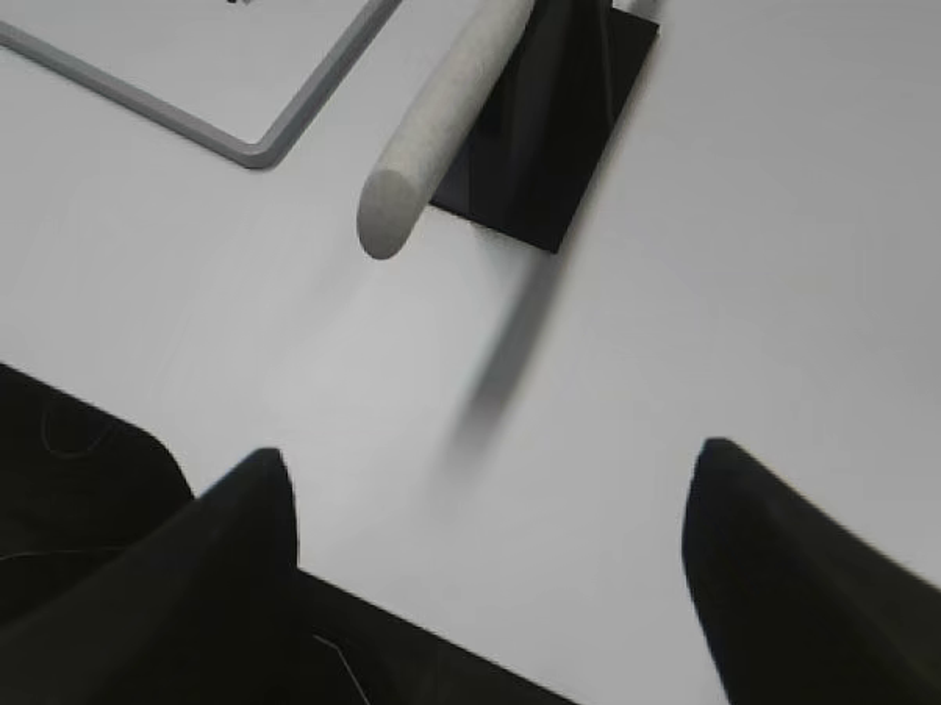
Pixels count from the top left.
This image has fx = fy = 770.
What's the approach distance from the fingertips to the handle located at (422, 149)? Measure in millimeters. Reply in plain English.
Moving straight along its axis, the tool tip reaches the level of the handle located at (422, 149) after 135 mm.
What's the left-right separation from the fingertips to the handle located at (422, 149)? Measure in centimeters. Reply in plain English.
With respect to the gripper tips, the lateral displacement of the handle located at (422, 149) is 1.9 cm left.
